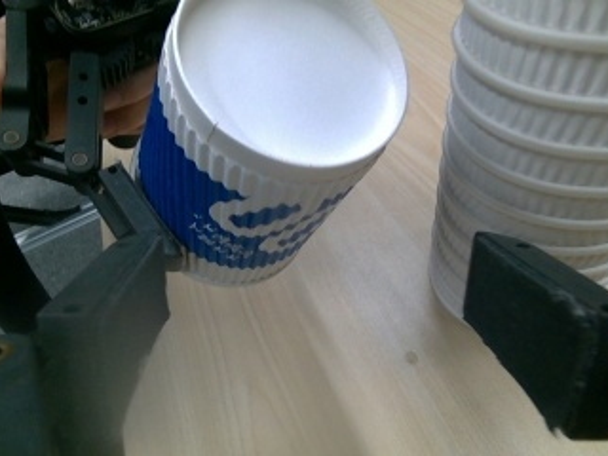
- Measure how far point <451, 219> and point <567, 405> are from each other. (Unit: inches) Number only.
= 4.3
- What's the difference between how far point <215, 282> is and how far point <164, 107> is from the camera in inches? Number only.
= 1.8
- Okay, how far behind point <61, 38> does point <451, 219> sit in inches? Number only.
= 1.2
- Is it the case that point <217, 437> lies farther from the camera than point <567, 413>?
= Yes.
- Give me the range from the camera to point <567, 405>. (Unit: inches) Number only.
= 2.9
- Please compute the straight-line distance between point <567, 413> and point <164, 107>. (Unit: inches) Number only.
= 4.0
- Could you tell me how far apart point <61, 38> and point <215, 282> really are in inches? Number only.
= 4.2
